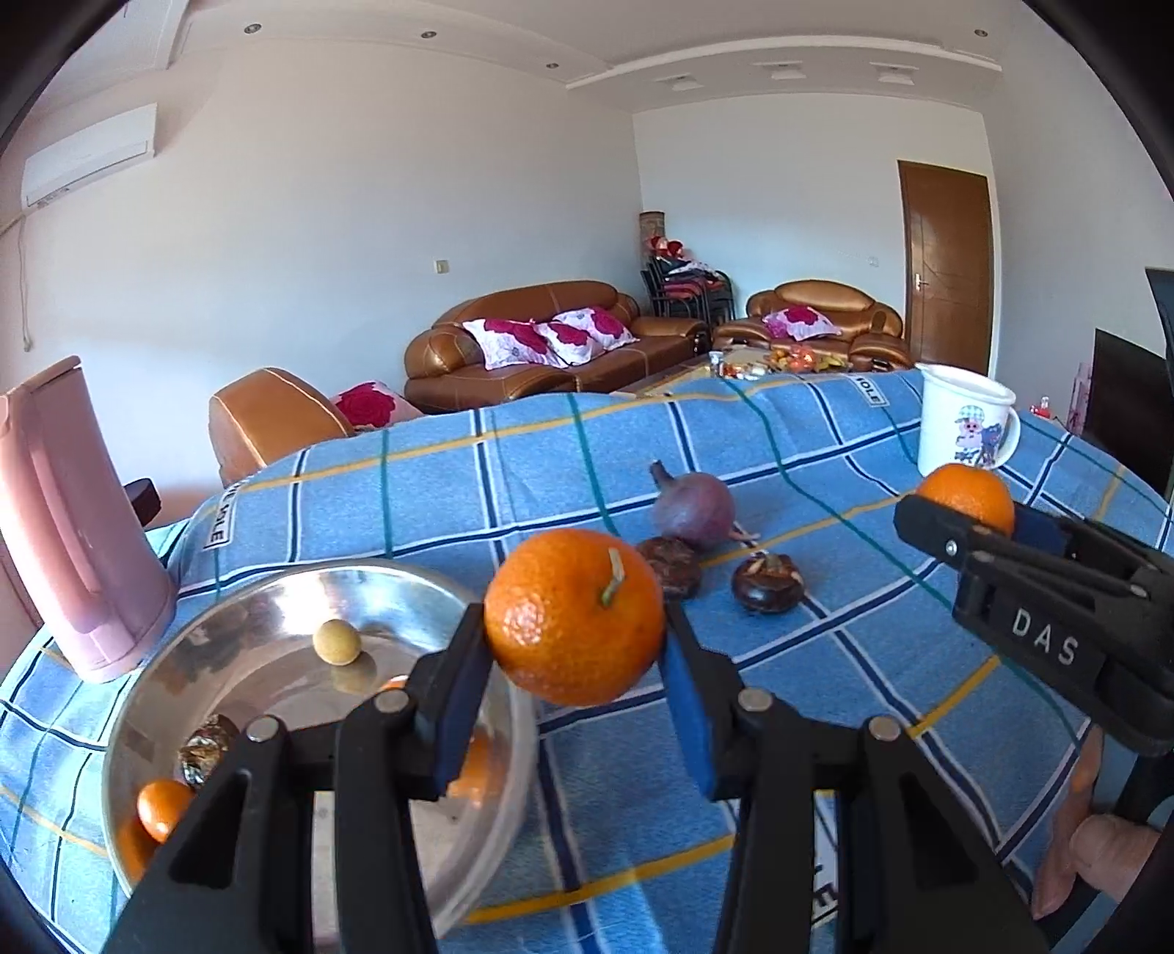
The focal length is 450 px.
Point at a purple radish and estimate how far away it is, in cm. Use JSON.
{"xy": [695, 505], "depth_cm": 25.4}
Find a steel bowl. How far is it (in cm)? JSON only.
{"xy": [242, 660], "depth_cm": 20.3}
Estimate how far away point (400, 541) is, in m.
0.30
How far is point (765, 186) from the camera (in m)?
3.09
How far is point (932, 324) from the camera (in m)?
2.81
